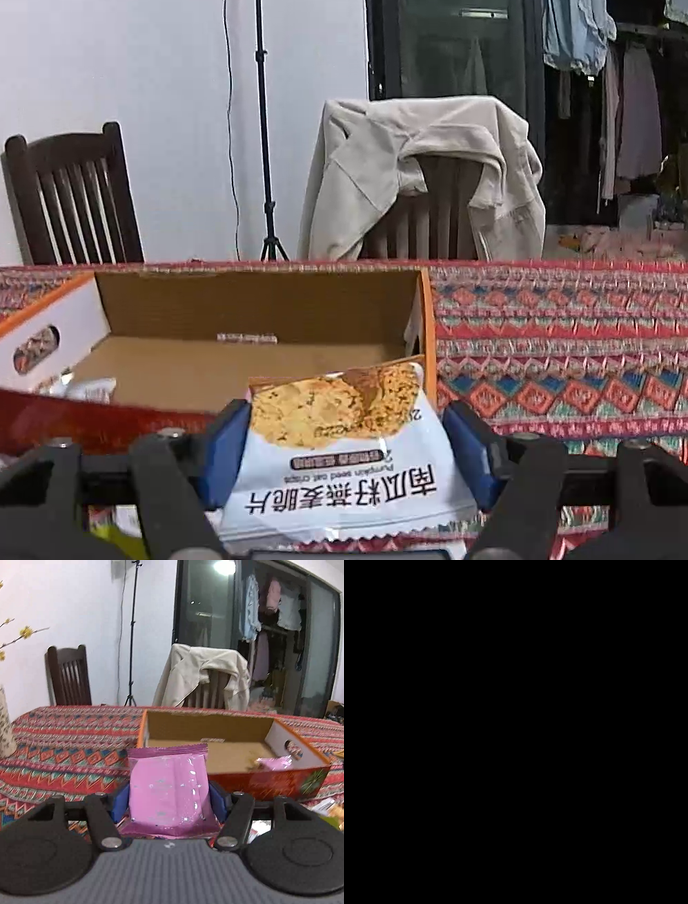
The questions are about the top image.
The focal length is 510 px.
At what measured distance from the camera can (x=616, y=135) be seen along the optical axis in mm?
2797

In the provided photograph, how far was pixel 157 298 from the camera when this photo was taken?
47.6cm

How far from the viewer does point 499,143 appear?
3.685ft

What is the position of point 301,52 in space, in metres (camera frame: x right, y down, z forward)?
(-0.160, -0.843, 1.774)

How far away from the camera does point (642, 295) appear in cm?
53.7

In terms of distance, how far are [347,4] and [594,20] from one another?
4.251 ft

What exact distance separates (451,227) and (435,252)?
7.5cm

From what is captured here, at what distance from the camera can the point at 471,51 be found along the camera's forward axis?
1.908 metres

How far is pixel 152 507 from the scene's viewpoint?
6.7 cm

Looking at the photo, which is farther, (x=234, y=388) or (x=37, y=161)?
(x=37, y=161)

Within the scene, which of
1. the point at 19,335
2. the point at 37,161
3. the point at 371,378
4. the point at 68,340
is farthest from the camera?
the point at 37,161

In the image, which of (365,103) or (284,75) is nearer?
(365,103)

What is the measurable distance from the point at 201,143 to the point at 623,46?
2.658 meters

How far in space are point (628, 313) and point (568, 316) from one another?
0.072 meters

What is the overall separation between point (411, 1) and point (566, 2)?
913 millimetres

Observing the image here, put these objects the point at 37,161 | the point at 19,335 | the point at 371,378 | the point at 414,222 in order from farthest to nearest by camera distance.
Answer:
1. the point at 414,222
2. the point at 37,161
3. the point at 19,335
4. the point at 371,378

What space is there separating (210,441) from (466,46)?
212.2 cm

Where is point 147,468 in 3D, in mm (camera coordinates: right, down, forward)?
(-33, 32, 79)

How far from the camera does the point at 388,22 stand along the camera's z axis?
181.5 centimetres

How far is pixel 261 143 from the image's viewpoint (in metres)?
1.838

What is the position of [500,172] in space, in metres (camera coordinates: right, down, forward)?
(0.355, -0.246, 1.116)

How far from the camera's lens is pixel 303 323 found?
464 mm

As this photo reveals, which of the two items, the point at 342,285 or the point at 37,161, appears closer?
the point at 342,285
